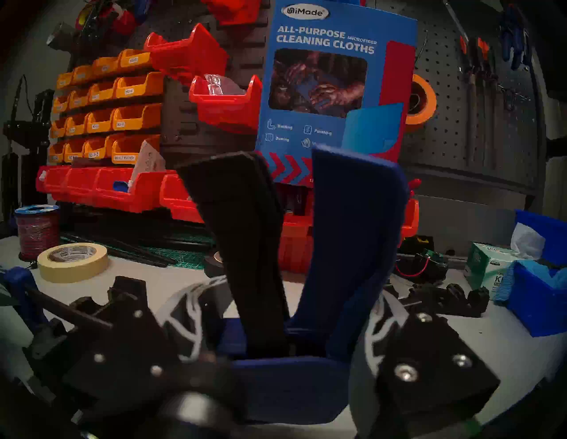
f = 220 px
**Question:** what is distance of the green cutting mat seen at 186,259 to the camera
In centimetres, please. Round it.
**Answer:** 39

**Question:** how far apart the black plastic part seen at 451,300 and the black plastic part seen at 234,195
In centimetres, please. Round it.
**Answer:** 35

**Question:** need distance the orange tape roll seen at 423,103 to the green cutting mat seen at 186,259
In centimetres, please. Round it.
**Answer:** 53

